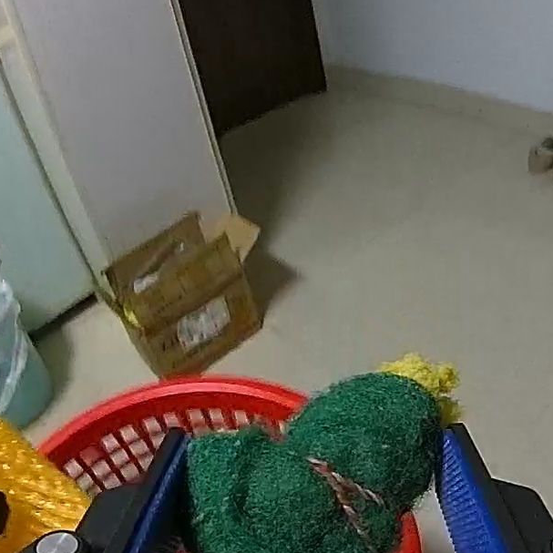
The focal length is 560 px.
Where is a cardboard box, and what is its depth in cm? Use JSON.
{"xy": [184, 302], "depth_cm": 109.4}
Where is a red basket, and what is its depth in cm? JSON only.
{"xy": [107, 443], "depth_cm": 27.3}
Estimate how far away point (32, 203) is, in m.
1.196
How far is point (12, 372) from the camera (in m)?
1.100
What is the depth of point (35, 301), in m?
1.306
